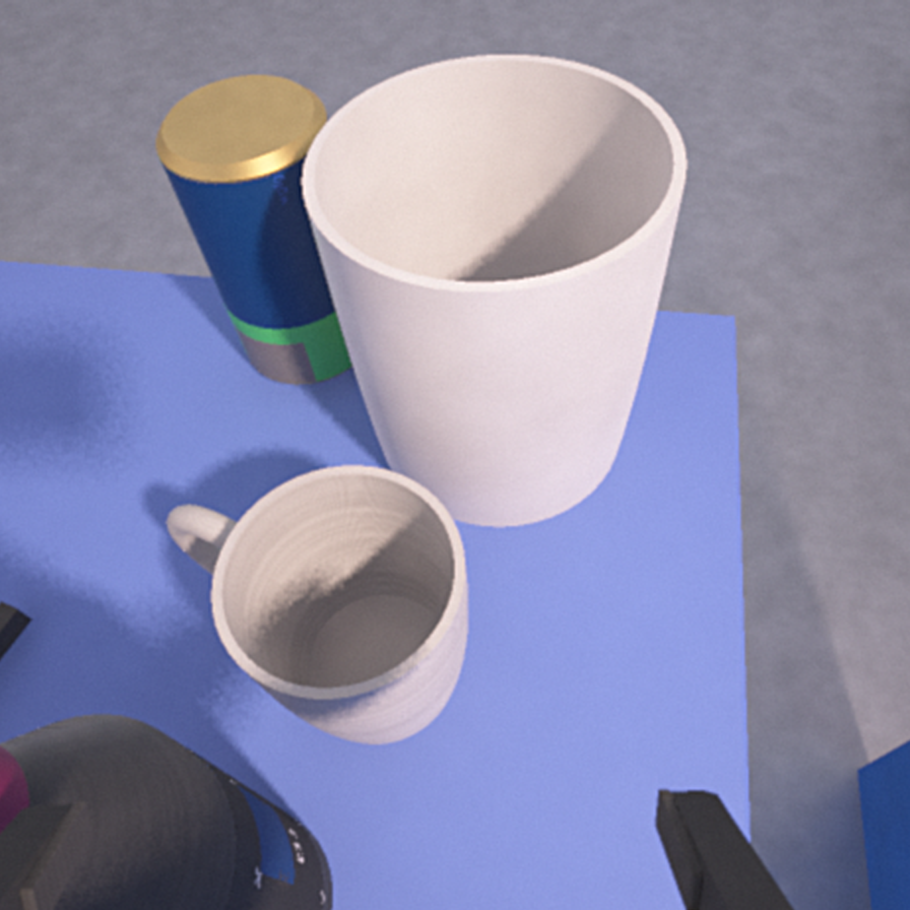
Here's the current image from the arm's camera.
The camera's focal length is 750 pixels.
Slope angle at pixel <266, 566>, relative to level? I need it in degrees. 88
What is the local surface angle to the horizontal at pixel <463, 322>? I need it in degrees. 90
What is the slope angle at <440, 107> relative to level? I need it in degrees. 90
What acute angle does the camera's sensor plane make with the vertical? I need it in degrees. 55
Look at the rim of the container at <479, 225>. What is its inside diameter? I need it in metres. 0.112
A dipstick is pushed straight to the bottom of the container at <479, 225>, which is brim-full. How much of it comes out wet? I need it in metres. 0.132
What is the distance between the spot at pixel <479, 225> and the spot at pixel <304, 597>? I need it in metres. 0.172
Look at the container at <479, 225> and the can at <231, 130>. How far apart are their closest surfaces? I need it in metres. 0.019
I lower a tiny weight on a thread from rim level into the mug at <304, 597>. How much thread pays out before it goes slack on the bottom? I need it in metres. 0.079
